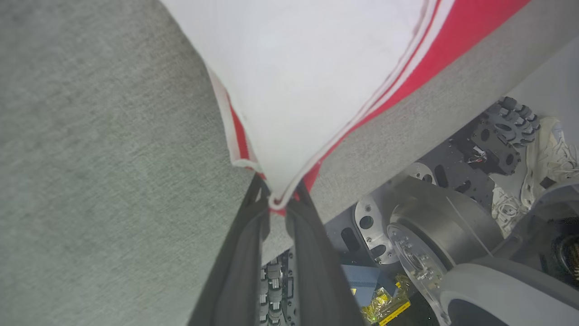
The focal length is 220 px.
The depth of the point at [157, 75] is 3.9 inches.
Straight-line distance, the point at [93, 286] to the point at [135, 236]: 1.6 inches.
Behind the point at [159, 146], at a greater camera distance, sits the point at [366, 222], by 13.0 inches.
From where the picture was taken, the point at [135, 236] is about 4.6 inches away.
